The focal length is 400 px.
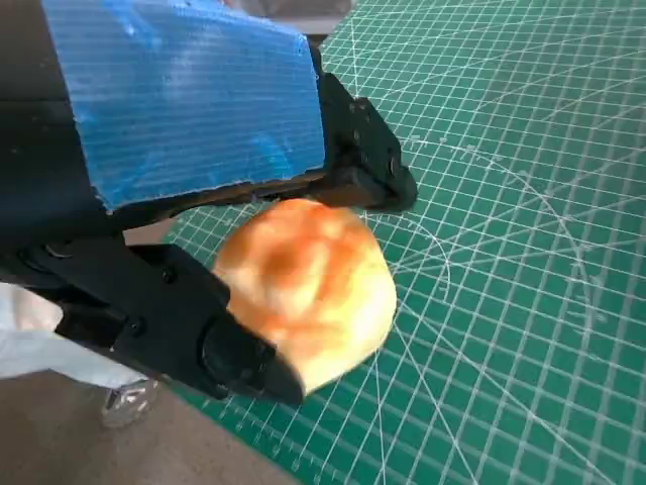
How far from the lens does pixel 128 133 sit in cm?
5.6

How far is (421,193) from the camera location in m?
0.202

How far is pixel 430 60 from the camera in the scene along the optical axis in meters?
0.259

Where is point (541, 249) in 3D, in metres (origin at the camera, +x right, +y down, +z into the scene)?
(0.094, 0.002, 0.168)

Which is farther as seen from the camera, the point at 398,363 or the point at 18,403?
the point at 18,403

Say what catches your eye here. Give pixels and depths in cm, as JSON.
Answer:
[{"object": "bun", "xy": [308, 287], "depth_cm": 13.9}]

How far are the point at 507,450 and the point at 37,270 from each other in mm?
145

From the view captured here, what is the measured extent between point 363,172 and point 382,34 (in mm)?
221

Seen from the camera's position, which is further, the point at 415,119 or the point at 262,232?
the point at 415,119

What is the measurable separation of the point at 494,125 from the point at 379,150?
0.402 feet

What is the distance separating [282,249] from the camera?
0.481 feet

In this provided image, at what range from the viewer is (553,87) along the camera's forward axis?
216 mm

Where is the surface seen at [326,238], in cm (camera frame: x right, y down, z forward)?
(0.2, -0.2, 14.8)

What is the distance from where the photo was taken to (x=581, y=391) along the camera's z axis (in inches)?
5.37

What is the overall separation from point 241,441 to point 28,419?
3.890ft

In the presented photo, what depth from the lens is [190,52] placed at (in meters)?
0.062

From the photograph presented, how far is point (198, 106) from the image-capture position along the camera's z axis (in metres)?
0.063

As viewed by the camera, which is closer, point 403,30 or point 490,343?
point 490,343
